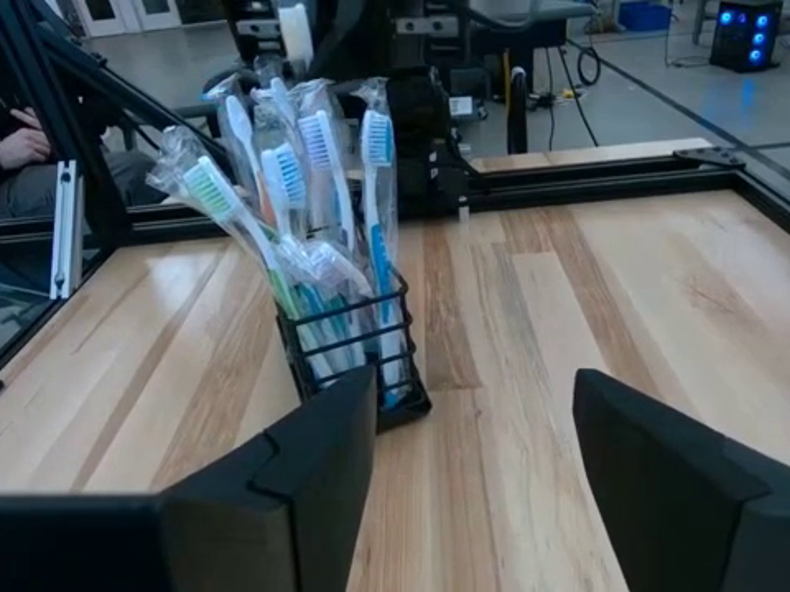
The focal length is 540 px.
Prompt: Tell me the distance from the viewpoint to the white toothbrush near [316, 129]. [mm]
Response: 275

Prompt: Must the end effector translate rightward to align with the white toothbrush near [316, 129]? (Y/N)
Response: N

Prompt: up or down in the picture so the gripper points at the white toothbrush near [316, 129]
Response: up

